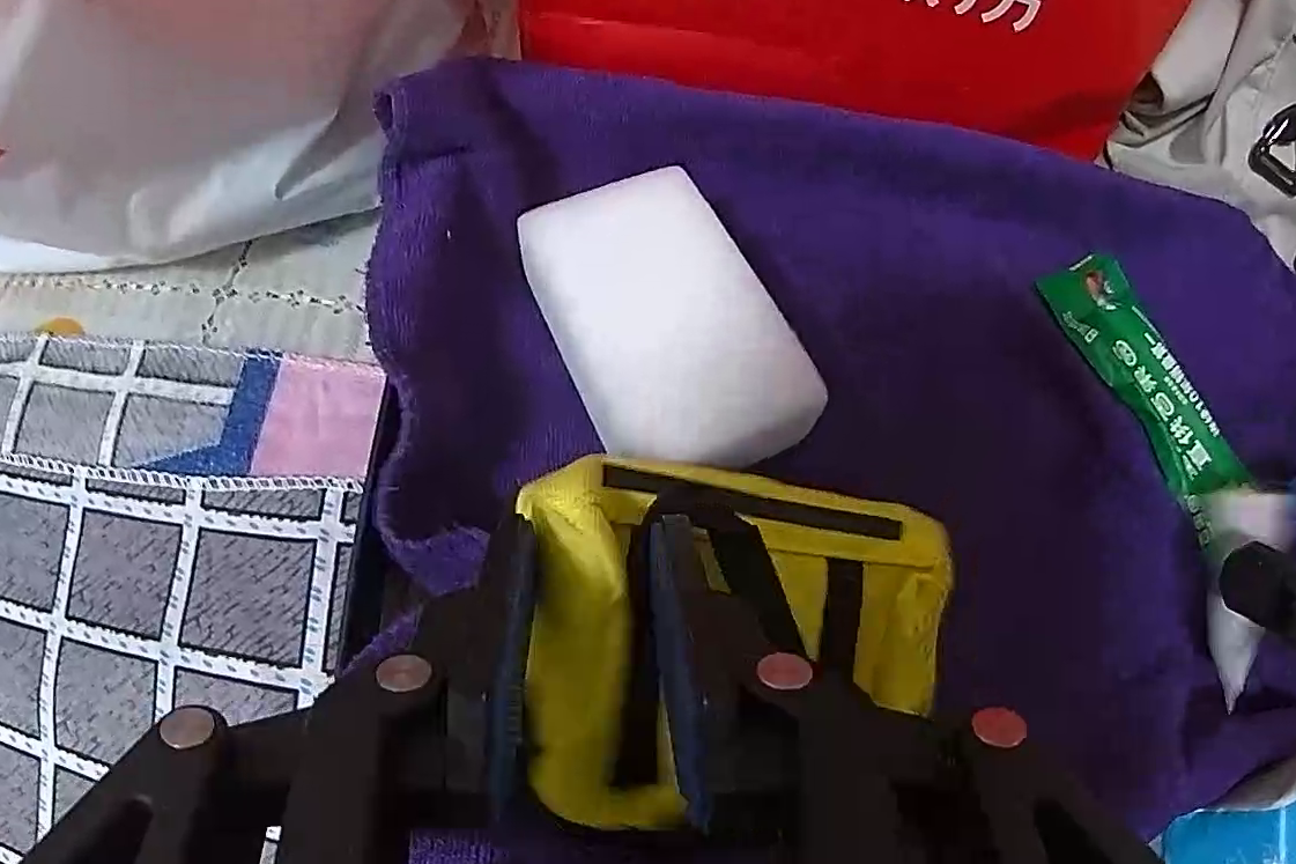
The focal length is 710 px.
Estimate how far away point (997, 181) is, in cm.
21.1
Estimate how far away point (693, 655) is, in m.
0.080
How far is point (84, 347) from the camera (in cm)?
18.9
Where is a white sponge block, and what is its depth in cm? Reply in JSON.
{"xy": [672, 318], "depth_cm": 16.6}
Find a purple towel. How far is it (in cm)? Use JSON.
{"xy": [926, 295], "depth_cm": 21.1}
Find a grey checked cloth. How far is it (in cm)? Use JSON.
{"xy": [59, 596], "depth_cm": 15.4}
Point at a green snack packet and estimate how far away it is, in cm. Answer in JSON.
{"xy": [1139, 370], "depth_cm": 19.6}
